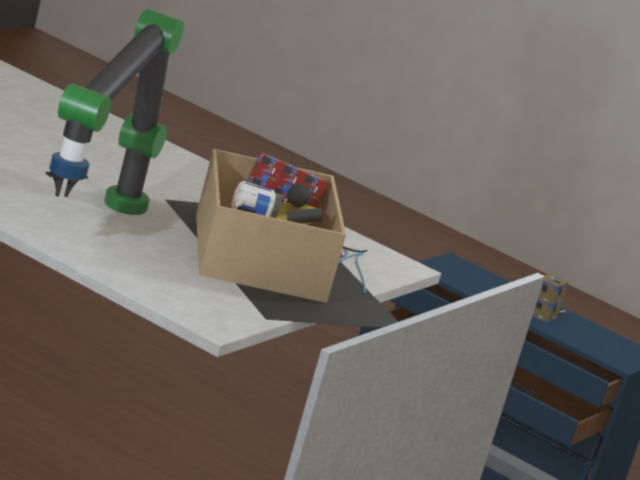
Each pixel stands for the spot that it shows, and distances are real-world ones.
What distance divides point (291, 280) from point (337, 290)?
15.8cm

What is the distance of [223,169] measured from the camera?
533.6cm

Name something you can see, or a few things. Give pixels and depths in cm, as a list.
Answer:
- box (284,178): 526.9 cm
- jar (256,200): 508.7 cm

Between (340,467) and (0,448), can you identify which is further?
(0,448)

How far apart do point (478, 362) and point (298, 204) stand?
56.3 cm

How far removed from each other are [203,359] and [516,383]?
39.96 inches

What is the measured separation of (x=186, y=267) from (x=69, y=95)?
1.710 feet

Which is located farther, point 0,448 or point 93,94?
point 0,448

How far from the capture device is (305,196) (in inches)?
205.45

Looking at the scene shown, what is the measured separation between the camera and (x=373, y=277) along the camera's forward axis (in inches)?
208.20

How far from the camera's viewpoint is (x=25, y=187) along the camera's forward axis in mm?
5241

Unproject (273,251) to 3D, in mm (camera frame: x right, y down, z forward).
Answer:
(-105, 26, 4999)

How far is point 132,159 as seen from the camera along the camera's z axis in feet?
17.139

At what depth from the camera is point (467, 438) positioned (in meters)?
5.305

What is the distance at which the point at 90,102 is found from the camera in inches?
186.80

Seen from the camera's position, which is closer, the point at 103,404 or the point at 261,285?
the point at 261,285

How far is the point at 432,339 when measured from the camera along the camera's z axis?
4.902 m

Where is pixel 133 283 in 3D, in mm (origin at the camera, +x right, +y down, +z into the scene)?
(-410, 96, 4863)
